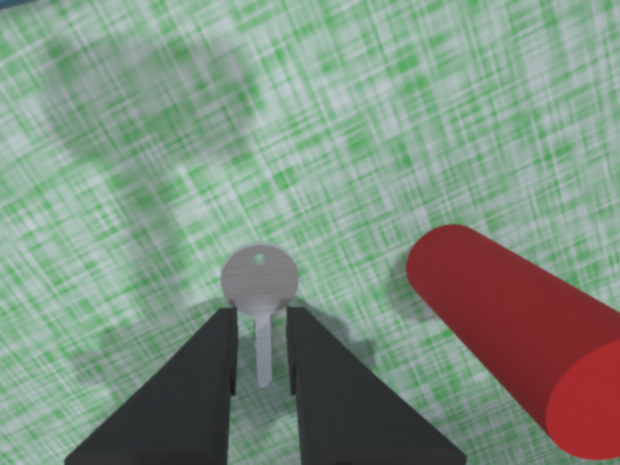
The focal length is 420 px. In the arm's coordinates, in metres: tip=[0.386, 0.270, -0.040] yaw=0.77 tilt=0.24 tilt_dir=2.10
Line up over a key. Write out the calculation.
Key: pixel (260, 292)
Spot straight below the gripper: (261, 314)
Error right in the picture ≈ -0.001 m
Error up in the picture ≈ 0.008 m
Picture right, in the arm's axes = (cos(yaw), sin(yaw)) = (cos(0.77), sin(0.77)) = (0.718, 0.696)
Picture up, in the arm's axes = (-sin(yaw), cos(yaw)) = (-0.696, 0.718)
Move = error right × picture right + error up × picture up = -0.001 × (0.718, 0.696) + 0.008 × (-0.696, 0.718) = (-0.006, 0.005) m
Target = tip + move = (0.386, 0.270) + (-0.006, 0.005) = (0.380, 0.275) m
Length of the move = √((-0.006)² + 0.005²) = 0.008 m
Lined up to begin with (within 0.02 m)? 0.008 < 0.02, so yes
